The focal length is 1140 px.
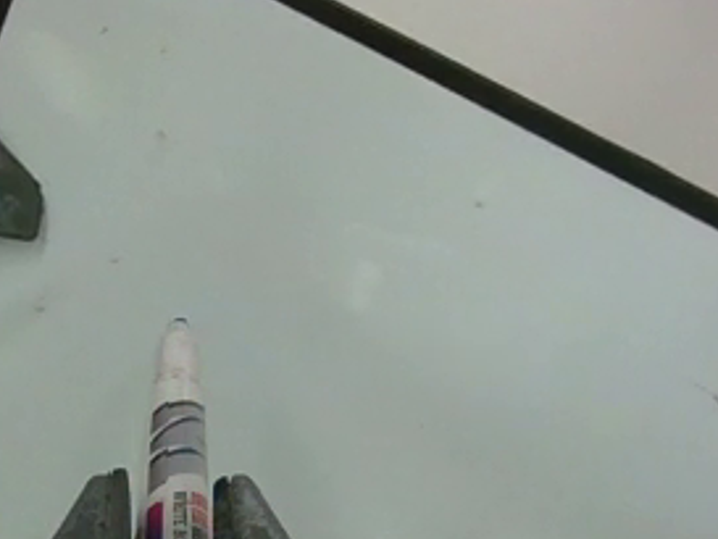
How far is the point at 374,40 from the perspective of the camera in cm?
25.3

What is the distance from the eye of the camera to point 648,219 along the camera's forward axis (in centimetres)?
24.6

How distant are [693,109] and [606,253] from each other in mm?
360

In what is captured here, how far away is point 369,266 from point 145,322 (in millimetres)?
58

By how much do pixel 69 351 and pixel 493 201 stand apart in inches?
4.38

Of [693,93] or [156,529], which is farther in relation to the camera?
[693,93]

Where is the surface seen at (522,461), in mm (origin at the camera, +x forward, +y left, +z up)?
(261, -36, -44)

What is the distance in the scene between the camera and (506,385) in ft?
0.85

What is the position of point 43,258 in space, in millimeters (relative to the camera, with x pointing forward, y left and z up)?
(279, 80, 3)

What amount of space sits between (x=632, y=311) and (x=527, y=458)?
0.04 meters

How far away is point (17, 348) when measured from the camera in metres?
0.29

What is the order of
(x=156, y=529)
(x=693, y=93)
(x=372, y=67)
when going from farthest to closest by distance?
1. (x=693, y=93)
2. (x=372, y=67)
3. (x=156, y=529)

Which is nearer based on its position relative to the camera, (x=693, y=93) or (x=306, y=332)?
(x=306, y=332)

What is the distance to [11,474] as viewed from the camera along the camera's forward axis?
295 mm

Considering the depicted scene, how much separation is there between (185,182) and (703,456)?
129 millimetres

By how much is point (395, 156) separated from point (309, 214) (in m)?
0.02

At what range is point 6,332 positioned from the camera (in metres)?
0.29

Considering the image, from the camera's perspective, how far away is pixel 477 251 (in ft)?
0.83

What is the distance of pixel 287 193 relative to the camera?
26.2 centimetres

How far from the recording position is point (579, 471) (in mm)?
259

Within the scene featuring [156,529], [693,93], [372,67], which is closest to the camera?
[156,529]

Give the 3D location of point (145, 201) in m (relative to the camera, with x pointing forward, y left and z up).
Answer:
(0.270, 0.051, 0.016)

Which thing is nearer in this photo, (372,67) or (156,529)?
(156,529)
